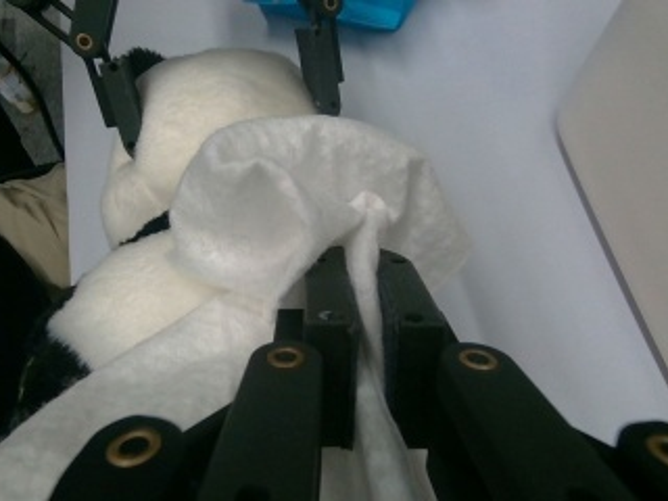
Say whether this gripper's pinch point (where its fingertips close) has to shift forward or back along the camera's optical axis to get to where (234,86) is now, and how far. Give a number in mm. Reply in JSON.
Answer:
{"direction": "forward", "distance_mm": 51}

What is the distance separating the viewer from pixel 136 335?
4.48 inches

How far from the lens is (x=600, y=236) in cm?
27.6

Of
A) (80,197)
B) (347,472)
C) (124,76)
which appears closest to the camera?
(347,472)

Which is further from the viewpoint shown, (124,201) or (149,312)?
(124,201)

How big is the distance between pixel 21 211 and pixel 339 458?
40.4 centimetres

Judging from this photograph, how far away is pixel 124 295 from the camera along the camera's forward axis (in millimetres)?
123

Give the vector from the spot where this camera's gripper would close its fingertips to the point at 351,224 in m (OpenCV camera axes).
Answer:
(0.002, -0.013, 0.006)

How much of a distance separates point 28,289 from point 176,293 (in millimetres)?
311

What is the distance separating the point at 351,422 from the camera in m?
0.08

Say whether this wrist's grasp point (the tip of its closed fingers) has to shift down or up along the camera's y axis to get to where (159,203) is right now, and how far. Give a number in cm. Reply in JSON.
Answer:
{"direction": "up", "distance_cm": 2.4}

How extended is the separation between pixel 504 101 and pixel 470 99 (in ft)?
0.07

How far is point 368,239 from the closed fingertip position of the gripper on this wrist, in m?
0.01

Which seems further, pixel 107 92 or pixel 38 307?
pixel 38 307

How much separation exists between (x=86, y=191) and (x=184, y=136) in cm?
16.5

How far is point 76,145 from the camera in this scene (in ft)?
0.97

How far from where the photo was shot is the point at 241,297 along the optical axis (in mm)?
109

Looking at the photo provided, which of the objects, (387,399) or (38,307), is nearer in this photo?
(387,399)

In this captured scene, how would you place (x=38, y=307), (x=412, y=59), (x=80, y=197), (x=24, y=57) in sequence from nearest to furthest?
(x=80, y=197), (x=412, y=59), (x=38, y=307), (x=24, y=57)

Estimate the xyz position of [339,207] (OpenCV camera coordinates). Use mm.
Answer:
(1, -11, 117)

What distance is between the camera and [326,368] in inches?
3.02

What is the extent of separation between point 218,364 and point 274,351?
0.095 feet

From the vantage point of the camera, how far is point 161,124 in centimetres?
16.0

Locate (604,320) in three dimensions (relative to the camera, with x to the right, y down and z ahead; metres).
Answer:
(0.148, 0.039, 0.257)

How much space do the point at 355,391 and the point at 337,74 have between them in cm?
14.1

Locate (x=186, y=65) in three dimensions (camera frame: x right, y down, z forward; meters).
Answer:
(-0.056, -0.071, 0.170)

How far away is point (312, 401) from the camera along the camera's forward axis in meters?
0.06
